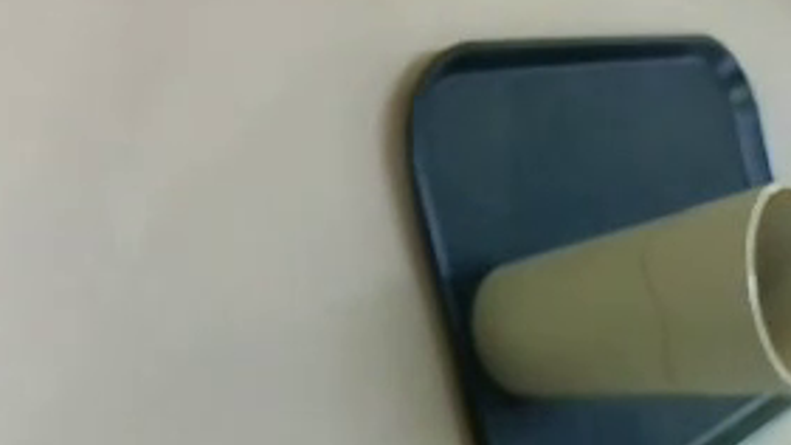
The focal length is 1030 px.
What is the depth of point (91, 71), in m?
0.349
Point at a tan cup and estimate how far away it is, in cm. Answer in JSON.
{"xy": [713, 299], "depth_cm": 38.5}
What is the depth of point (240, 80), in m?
0.402
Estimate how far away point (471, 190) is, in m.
0.497
